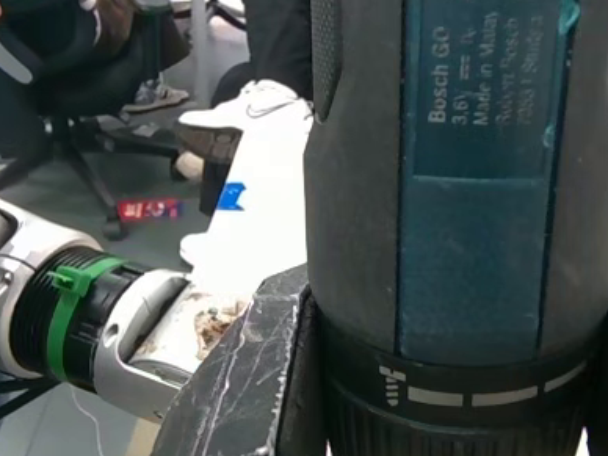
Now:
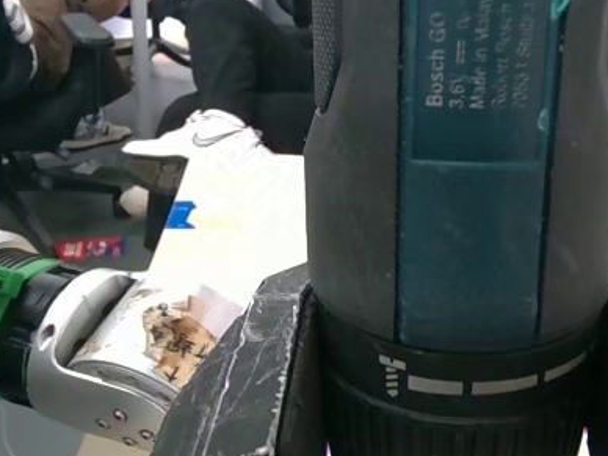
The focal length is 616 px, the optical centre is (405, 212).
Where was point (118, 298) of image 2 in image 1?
[173, 298]
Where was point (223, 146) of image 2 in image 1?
[275, 117]
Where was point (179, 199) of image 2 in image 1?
[230, 180]
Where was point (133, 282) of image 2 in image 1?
[187, 284]
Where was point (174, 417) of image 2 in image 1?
on the gripper
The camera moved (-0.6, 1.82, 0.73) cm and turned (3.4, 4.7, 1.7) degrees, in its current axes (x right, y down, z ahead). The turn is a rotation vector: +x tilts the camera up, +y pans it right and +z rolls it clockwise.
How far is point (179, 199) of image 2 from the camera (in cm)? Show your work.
In image 1: (230, 180)
Lens distortion: small
Without the rotation = (230, 180) rotated by (-3.4, -4.7, -1.7) degrees = (174, 222)
Shift in y = 222 − 199 = 23 px
Pixels from centre = 222 − 212 = 10 px
Depth = (focal length × move down − pixels from centre × move ahead) ÷ shift = (616 × 1.82 − 10 × 0.73) ÷ 23 = (1121.12 − 7.3) ÷ 23 = 1113.82 ÷ 23 = 48.4 cm
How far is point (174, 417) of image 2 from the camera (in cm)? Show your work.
In image 1: it moves with the camera, so can't triangulate
Depth ≈ 6.2 cm
